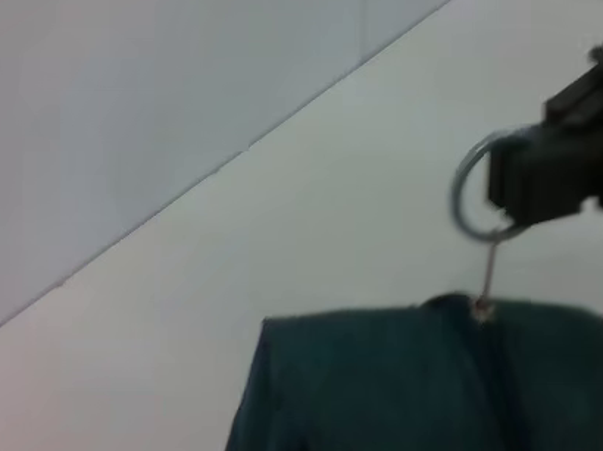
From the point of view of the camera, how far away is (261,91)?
0.58 metres

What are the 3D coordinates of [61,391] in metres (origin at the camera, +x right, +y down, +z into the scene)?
(-0.117, 0.081, 0.445)

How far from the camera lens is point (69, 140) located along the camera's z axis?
45.8cm

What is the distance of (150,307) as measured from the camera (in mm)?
486

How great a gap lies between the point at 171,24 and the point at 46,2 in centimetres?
8.5

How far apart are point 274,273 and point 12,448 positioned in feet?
0.54

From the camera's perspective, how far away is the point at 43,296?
49.3 centimetres

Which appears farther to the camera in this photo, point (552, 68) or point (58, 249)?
point (552, 68)

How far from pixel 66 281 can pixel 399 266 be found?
0.609ft

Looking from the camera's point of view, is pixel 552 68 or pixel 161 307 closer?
pixel 161 307

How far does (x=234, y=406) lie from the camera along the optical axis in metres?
0.44

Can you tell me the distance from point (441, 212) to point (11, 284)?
0.824 feet

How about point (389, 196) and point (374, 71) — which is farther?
point (374, 71)

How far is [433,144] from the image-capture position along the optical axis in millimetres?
600

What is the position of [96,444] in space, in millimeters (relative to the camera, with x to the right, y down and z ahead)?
(-95, 102, 422)

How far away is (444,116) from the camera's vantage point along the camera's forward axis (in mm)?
624

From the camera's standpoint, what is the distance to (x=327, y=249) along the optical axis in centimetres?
52.2

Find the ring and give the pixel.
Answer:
(474,184)

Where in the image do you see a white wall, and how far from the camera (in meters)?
(94, 46), 0.444 meters
